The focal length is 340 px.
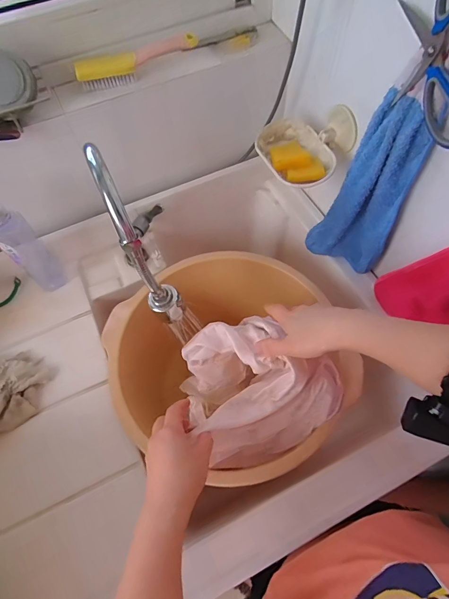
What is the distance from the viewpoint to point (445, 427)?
32.4 centimetres

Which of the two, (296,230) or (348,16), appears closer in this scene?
(348,16)

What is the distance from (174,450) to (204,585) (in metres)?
0.221

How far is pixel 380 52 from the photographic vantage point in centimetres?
42.9

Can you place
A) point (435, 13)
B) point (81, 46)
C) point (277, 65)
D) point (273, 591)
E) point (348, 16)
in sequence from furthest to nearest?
point (277, 65) > point (81, 46) > point (348, 16) > point (273, 591) > point (435, 13)

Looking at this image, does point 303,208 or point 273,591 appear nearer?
point 273,591

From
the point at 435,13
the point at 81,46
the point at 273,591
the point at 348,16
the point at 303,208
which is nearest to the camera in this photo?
the point at 435,13

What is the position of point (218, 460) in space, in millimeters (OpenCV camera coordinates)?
(-8, 221, 463)

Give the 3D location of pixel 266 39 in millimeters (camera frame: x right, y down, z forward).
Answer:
(68, -424, 550)

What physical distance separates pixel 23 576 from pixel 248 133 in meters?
0.808

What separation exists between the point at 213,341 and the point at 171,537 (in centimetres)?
23.7

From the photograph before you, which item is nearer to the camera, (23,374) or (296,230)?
(23,374)

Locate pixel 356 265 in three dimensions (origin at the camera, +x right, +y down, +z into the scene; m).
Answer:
(0.232, -0.060, 0.593)

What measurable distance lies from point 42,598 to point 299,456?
1.321ft

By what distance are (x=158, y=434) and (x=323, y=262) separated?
1.438 ft

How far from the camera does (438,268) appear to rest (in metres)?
0.450

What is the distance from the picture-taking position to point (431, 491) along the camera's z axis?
2.562 ft

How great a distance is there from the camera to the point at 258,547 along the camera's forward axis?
1.545ft

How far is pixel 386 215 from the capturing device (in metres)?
0.486

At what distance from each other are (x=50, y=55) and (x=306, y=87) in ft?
1.305

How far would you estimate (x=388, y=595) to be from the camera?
29.7cm

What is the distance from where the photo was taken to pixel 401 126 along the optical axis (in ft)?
1.306

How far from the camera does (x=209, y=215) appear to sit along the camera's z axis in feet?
2.492
